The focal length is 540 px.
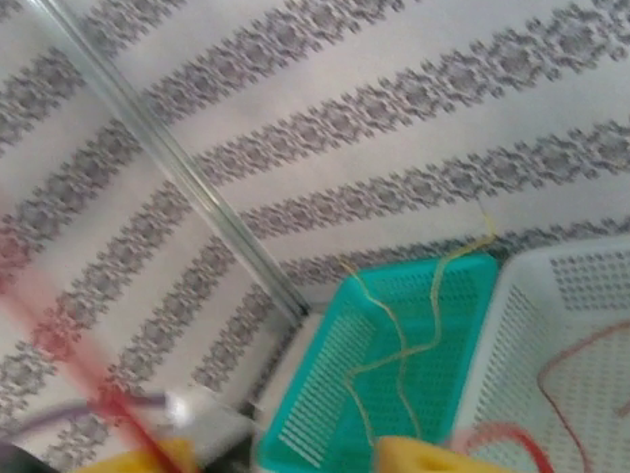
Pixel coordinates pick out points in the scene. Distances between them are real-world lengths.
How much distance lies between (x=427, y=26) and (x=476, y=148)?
0.539 feet

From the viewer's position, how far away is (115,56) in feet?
2.72

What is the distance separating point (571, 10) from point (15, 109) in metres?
0.71

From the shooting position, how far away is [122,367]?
0.83m

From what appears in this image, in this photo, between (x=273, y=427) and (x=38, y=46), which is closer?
(x=273, y=427)

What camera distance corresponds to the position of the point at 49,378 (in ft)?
2.44

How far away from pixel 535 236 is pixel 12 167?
0.74 m

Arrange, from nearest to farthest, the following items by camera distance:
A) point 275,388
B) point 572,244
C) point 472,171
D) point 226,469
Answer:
point 226,469, point 572,244, point 472,171, point 275,388

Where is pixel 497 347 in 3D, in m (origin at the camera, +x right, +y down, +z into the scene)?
(0.213, 0.130, 0.628)

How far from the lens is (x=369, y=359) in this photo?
2.762ft

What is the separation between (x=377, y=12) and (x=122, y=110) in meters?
0.46

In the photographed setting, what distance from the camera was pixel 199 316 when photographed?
3.116 ft

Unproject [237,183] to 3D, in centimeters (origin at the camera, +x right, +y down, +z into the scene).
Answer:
(-13.5, -9.1, 93.1)

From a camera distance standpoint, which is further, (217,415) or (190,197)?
(190,197)

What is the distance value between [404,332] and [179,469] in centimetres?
79.2

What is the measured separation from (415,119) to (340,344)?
0.35 metres

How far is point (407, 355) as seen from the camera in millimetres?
807

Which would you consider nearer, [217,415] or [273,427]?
[217,415]

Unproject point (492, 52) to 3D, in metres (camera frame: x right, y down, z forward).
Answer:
(0.189, -0.196, 0.589)

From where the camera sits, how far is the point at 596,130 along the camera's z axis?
0.60 m

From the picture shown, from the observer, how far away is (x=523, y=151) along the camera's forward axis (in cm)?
65.3

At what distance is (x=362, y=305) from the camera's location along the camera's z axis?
0.87 meters

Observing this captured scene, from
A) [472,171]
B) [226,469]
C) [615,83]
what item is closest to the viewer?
[226,469]
